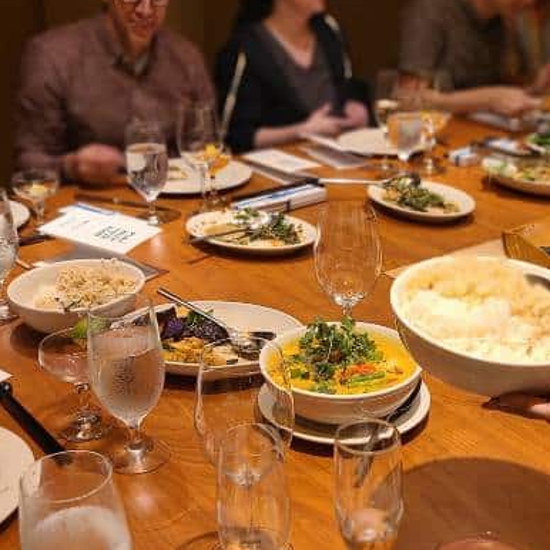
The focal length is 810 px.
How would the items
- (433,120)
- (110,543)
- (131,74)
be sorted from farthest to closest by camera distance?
1. (131,74)
2. (433,120)
3. (110,543)

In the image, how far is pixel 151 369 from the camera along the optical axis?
3.61ft

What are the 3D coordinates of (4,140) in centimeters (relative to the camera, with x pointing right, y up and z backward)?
(-139, 69, -431)

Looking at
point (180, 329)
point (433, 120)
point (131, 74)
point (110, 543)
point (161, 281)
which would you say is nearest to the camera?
point (110, 543)

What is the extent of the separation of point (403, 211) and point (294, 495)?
1.08 meters

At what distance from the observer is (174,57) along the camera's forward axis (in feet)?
10.0

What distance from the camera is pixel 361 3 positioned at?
204 inches

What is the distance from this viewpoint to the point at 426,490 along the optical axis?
3.48ft

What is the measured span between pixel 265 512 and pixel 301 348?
0.41m

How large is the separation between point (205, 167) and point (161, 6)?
0.92 metres

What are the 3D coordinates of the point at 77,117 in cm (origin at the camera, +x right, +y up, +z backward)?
(-68, 54, -288)

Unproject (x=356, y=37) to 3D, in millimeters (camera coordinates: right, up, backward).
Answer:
(527, 1511, -5243)

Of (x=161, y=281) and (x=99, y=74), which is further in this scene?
(x=99, y=74)

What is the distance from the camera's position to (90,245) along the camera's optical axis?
6.05ft

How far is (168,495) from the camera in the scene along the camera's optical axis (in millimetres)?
1083

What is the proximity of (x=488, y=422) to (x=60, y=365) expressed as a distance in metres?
0.65

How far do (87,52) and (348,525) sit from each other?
2.40 meters

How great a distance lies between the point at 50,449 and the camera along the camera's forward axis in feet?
3.82

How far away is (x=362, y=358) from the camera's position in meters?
1.24

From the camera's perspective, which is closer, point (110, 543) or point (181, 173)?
point (110, 543)

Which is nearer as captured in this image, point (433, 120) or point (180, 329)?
point (180, 329)

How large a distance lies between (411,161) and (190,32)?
2.27 m

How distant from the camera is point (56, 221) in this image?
1.97m
